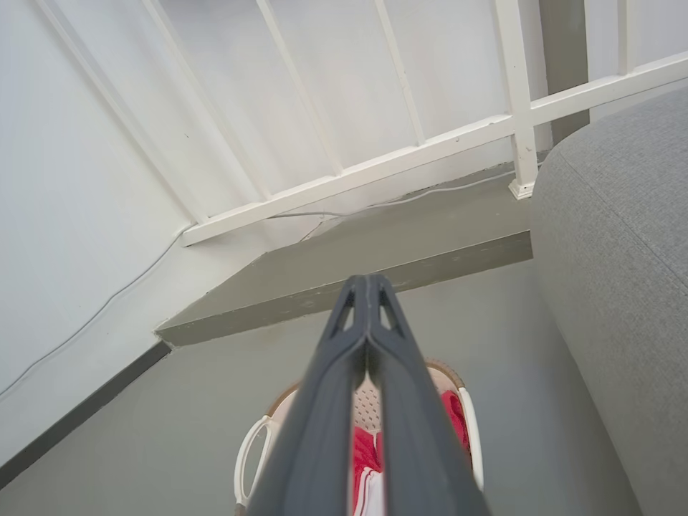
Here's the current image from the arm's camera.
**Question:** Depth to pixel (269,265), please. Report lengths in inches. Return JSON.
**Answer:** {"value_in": 39.6}

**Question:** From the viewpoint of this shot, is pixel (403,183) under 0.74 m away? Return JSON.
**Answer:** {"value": false}

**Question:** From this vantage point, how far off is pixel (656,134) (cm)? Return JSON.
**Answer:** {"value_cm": 30.8}

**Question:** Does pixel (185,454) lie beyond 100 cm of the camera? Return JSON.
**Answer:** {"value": false}

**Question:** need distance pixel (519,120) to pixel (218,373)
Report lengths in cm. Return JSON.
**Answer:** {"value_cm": 86.7}

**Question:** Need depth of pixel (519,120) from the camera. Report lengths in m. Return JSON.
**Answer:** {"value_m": 0.687}

